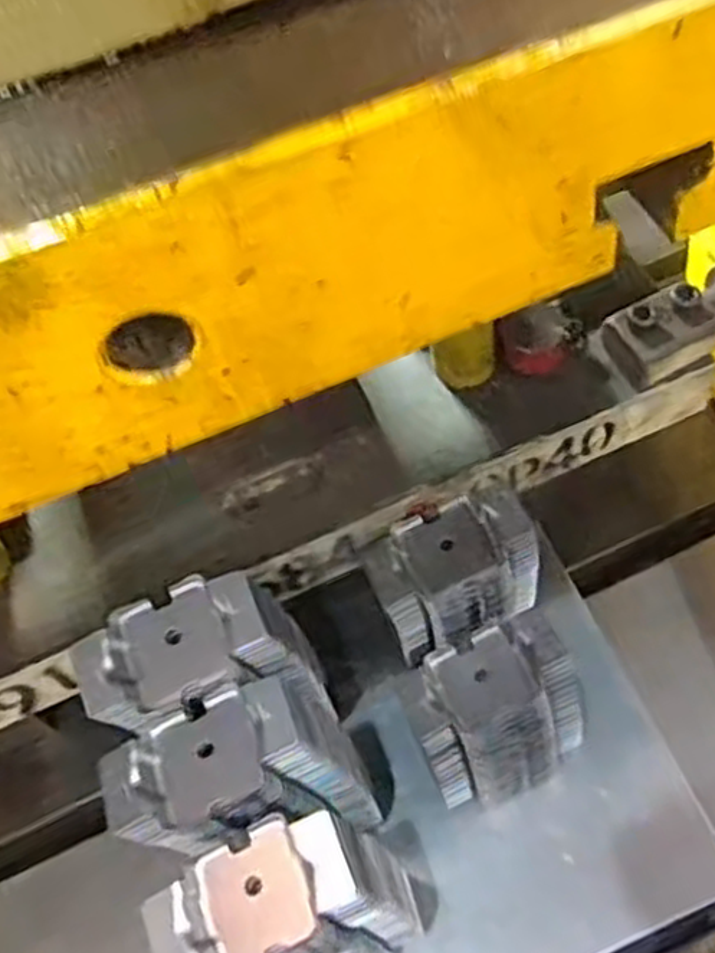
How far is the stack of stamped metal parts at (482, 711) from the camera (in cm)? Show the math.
Edges: (421, 750), (578, 677)
Real size ≈ 9.9 cm
Apparent size = √((578 − 421)² + (750 − 677)²) = 173 px
Focal length ≈ 970 px
Distance = focal length × real size ÷ apparent size = 970 × 9.9 ÷ 173 = 55.5 cm
